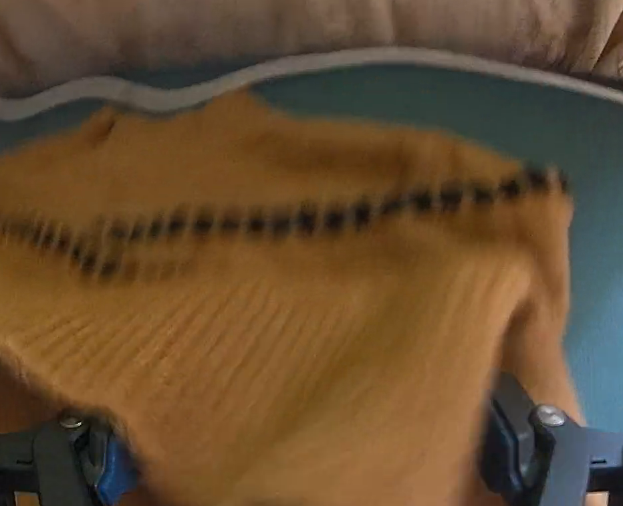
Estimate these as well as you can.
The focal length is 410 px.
### What's the depth to point (125, 105)? A rough figure will do.
28 centimetres.

### How far away does point (232, 162) sit from the point where this was shot? A rough figure will do.
20 centimetres.

### How far away from the viewer does point (593, 311) sit? A rough figure will do.
15 centimetres.

